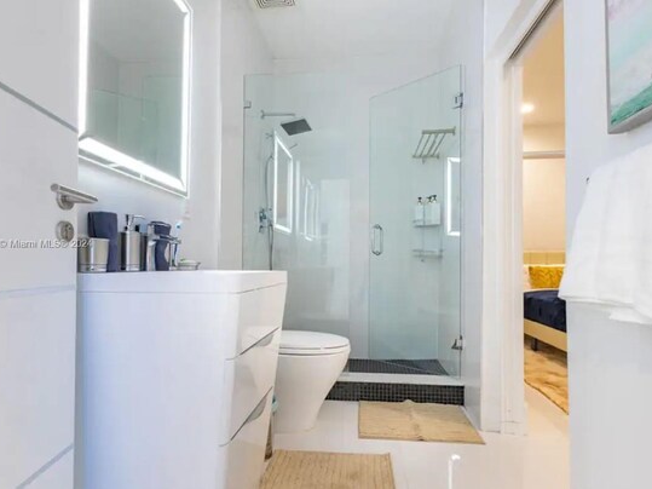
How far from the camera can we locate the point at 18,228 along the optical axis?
0.68 meters

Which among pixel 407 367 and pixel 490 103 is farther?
pixel 407 367

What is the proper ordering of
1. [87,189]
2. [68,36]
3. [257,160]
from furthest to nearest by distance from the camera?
[257,160] → [87,189] → [68,36]

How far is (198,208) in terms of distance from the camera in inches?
80.7

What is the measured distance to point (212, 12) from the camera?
210 centimetres

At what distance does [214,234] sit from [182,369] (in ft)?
4.27

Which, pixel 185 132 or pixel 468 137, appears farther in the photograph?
pixel 468 137

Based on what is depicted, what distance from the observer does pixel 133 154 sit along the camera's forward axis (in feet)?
4.89

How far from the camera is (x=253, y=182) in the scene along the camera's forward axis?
277 centimetres

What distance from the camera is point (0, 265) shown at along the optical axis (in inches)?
25.2

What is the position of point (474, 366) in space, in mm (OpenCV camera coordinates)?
(811, 662, 2104)

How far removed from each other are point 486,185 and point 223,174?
4.83ft

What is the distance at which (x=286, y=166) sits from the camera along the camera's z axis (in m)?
3.11

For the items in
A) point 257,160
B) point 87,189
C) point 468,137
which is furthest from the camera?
point 257,160

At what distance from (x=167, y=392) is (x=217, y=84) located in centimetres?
176

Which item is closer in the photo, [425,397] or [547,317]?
[425,397]

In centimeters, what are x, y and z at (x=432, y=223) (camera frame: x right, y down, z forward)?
(81, -16, 292)

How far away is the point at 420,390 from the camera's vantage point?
92.8 inches

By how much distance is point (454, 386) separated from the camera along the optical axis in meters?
2.34

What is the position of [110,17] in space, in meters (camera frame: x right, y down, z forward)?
(-0.76, -0.80, 1.38)

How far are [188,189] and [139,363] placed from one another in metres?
1.16

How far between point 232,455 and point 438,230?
7.41 feet

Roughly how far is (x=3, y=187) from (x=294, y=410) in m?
1.64
